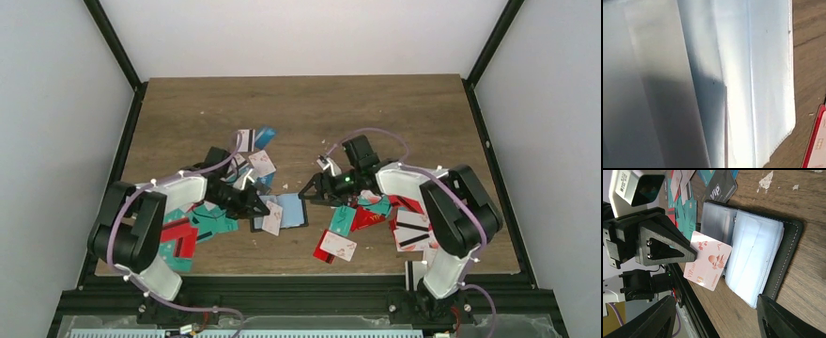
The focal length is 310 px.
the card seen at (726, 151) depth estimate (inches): 4.8
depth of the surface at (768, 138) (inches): 6.0
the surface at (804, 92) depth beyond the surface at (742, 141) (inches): 2.7
